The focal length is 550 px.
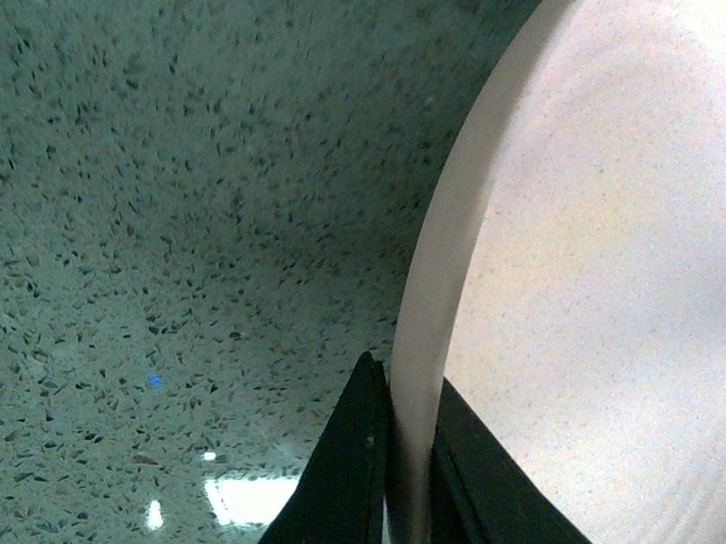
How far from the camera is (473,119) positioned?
0.258 feet

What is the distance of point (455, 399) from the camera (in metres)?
0.084

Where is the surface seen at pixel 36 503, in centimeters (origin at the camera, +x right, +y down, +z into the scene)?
(-8.6, 6.1, 13.9)

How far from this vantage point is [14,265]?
0.434 ft

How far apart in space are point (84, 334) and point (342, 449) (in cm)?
9.8

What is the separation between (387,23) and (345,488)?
0.147 meters

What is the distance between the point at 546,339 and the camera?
13.0cm

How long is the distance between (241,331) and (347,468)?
95 mm

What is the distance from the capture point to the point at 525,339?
12.5 centimetres

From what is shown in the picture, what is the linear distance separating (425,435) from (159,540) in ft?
0.379

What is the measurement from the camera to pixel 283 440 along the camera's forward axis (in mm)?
168

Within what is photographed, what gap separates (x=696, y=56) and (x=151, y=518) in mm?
188

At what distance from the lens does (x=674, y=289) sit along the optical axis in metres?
0.157

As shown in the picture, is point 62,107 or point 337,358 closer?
point 62,107

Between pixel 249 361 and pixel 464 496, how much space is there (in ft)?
0.341

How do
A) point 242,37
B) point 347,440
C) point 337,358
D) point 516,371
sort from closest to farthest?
point 347,440 < point 516,371 < point 242,37 < point 337,358

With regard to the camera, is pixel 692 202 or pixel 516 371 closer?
pixel 516 371

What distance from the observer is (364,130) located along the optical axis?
16.9 cm

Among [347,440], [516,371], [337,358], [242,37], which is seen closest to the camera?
[347,440]

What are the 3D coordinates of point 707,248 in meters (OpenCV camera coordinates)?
(0.100, -0.007, 0.162)

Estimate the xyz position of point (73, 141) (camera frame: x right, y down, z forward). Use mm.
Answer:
(-74, -33, 135)

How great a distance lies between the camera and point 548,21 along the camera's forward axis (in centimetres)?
7.5

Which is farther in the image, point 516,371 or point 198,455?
point 198,455
